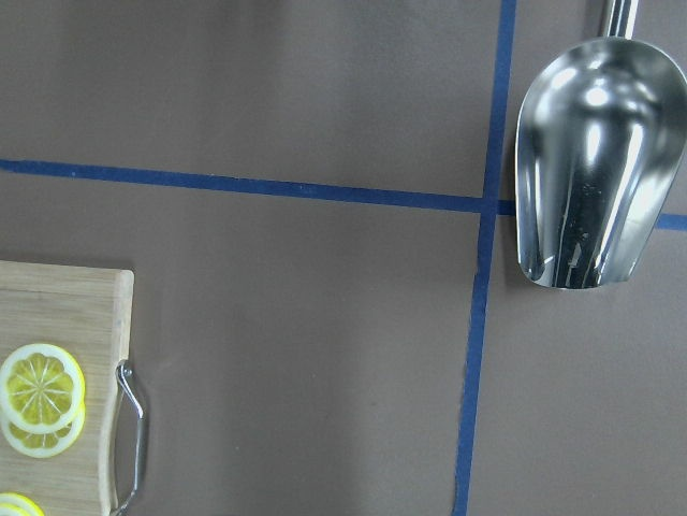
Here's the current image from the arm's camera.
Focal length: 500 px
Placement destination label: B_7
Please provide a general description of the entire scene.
The image shows a grey-brown surface marked with crossing blue lines. A shiny metal scoop lies at the upper right, and part of a wooden board with a metal handle is at the lower left. Yellow lemon-like slices rest on the board.
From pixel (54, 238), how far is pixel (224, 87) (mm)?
The distance is about 160mm.
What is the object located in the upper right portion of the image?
The object in the upper right is a shiny metal scoop.
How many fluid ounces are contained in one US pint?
16 fluid ounces
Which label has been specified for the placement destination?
The specified placement destination label is B_7.
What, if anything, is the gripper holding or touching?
Nothing visible; no gripper is in view.
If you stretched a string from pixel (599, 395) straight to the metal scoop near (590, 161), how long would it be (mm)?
150mm or so.
